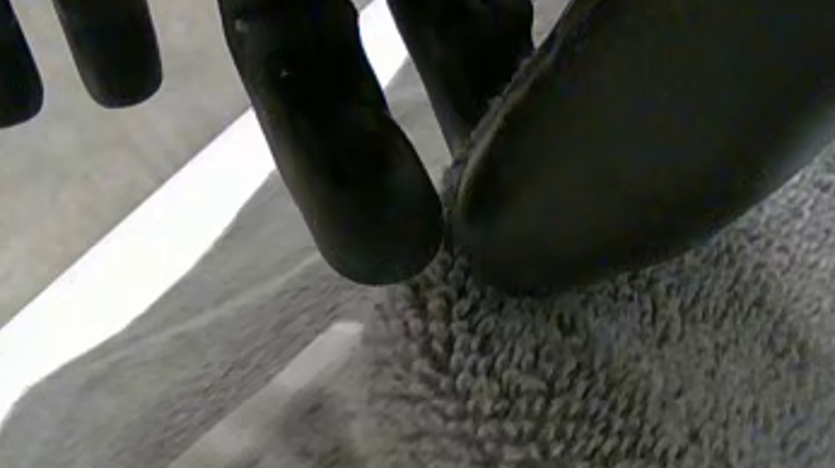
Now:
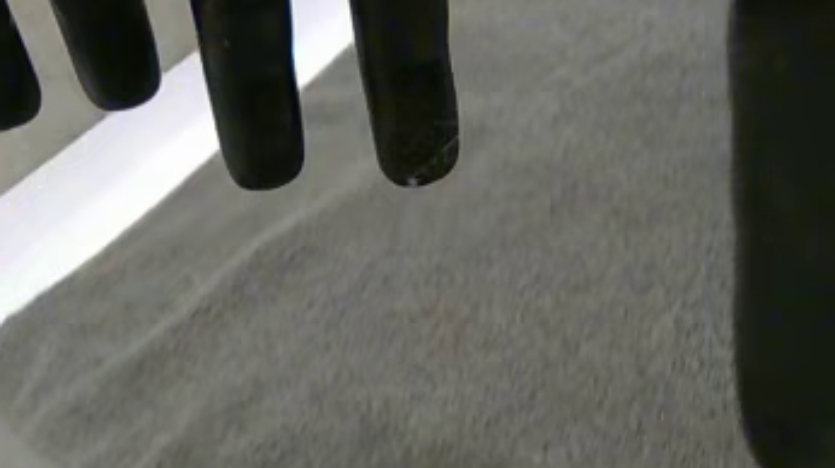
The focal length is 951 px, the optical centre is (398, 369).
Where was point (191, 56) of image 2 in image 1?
[253, 106]
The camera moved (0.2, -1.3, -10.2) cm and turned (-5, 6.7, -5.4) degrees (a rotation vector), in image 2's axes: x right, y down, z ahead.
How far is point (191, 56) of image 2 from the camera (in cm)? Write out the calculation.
Match in image 1: (253, 106)
Lens distortion: small
Without the rotation = (253, 106) rotated by (5, -6.7, 5.4) degrees = (162, -12)
Disparity in y = -12 - 56 = -68 px
Pixels from centre = -12 - 369 = -381 px
Depth = (focal length * move down - pixels from centre * move ahead) / disparity = (951 * (-1.3) - (-381) * (-10.2)) / (-68) = (-1236.3 - 3886.2) / (-68) = -5122.5 / (-68) = 75.3 cm
